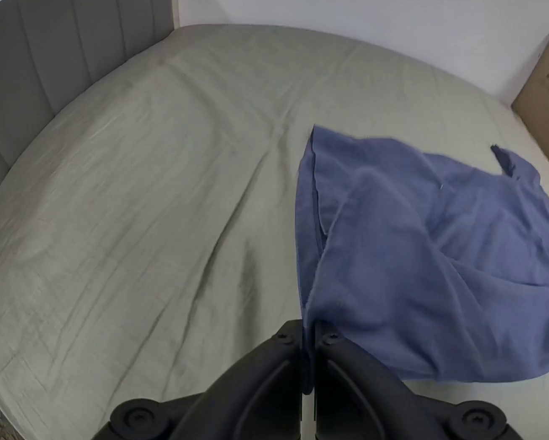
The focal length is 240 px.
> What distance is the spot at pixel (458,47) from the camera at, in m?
About 0.563m.
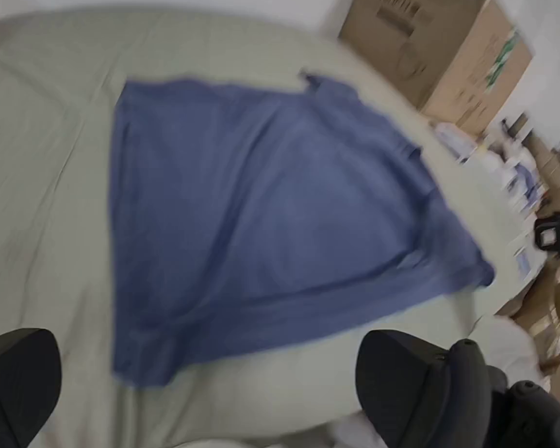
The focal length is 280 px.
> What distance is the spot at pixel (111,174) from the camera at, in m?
About 0.292m.
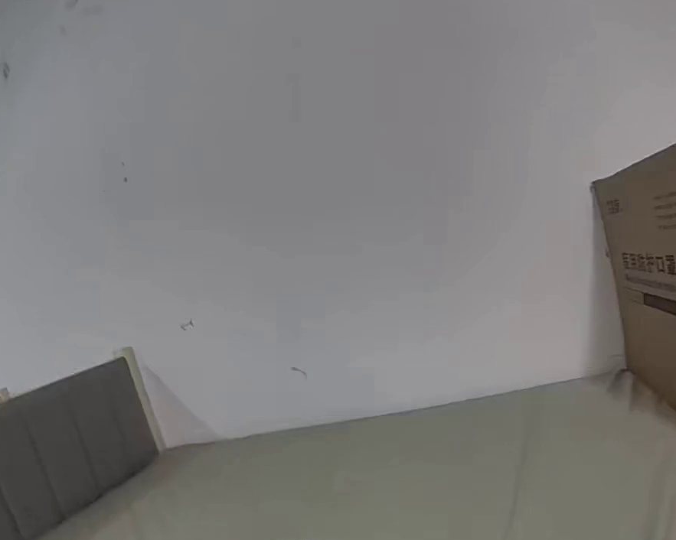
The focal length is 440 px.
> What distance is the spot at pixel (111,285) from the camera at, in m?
About 1.412m.
